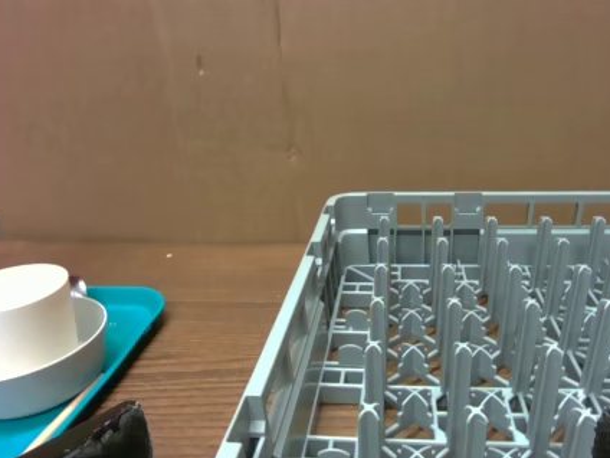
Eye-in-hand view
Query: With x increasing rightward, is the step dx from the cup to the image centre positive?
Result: yes
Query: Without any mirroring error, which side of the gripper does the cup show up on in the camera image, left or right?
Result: left
